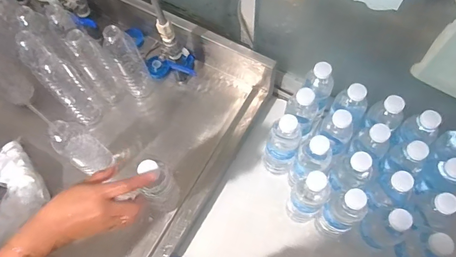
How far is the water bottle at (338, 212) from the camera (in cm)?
63.3
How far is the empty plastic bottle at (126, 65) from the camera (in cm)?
73.3
